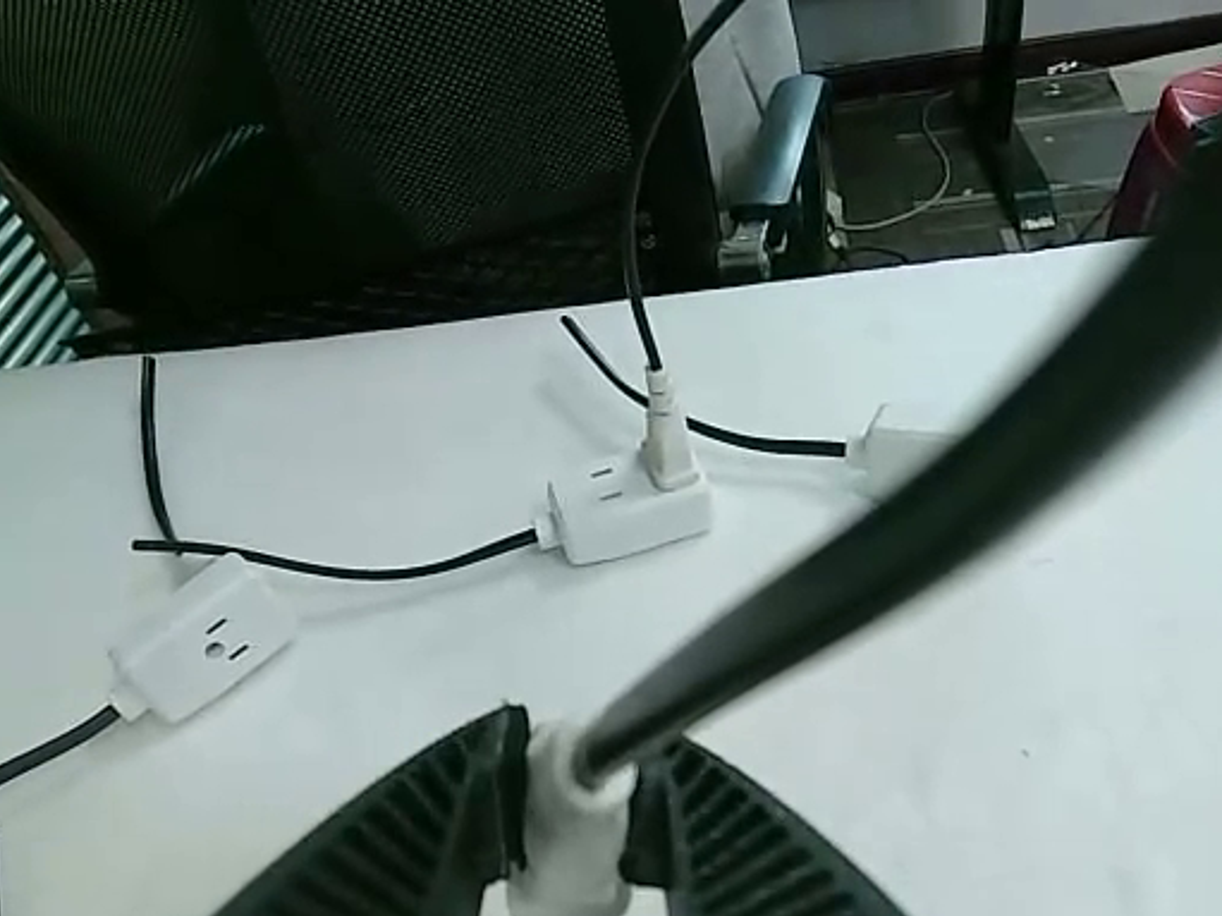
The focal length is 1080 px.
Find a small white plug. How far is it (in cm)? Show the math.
Location: (225, 623)
Edge pixels: (115, 707), (269, 588)
Size in the image = √((269 − 115)² + (707 − 588)²) = 195 px
Actual size ≈ 5.3 cm
Depth = focal length × actual size ÷ size in the image = 1080 × 5.3 ÷ 195 = 29.4 cm
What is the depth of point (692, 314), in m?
0.395
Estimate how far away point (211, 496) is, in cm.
38.9
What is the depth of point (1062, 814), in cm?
25.3
